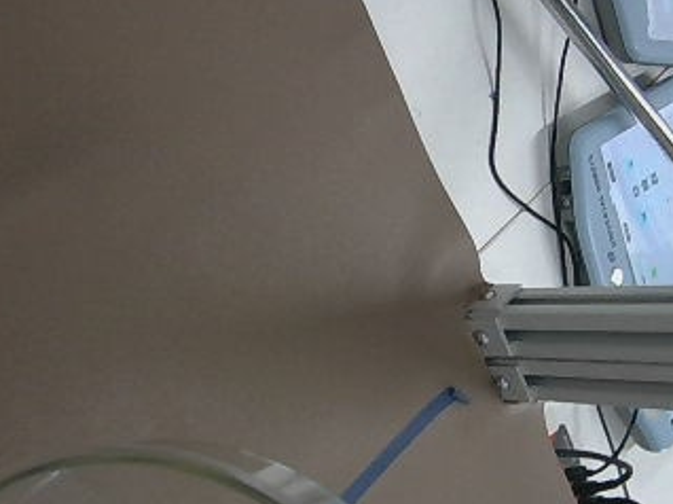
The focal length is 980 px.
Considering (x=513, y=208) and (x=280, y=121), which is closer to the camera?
(x=280, y=121)

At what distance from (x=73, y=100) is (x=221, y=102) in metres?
0.074

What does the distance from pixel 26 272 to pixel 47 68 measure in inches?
3.27

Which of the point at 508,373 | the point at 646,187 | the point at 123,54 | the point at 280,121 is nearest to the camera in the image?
the point at 123,54

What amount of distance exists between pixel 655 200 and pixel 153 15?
21.24 inches

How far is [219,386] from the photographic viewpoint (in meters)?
0.456

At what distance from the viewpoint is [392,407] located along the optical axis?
527 mm

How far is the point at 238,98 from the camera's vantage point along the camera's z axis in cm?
47.1

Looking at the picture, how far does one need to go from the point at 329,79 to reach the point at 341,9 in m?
0.038

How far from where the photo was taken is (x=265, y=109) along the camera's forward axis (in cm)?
48.1

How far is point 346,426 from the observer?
50.5cm

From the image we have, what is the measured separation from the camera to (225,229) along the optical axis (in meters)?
0.462

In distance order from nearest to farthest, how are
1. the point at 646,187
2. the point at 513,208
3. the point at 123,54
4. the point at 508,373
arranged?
the point at 123,54 → the point at 508,373 → the point at 513,208 → the point at 646,187

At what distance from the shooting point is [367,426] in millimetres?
515

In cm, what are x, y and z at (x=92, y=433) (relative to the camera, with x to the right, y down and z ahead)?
(-10.1, 7.5, 41.3)

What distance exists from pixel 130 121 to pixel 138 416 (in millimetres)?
127

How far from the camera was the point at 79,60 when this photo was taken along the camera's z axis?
418 mm

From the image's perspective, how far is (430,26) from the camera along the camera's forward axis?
0.700 metres

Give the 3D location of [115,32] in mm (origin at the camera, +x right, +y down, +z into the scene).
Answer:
(-94, -93, 430)

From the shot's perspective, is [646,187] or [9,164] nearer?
[9,164]

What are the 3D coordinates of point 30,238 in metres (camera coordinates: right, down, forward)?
(-0.122, -0.005, 0.400)

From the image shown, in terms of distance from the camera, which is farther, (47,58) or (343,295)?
(343,295)

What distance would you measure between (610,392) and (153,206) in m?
0.263
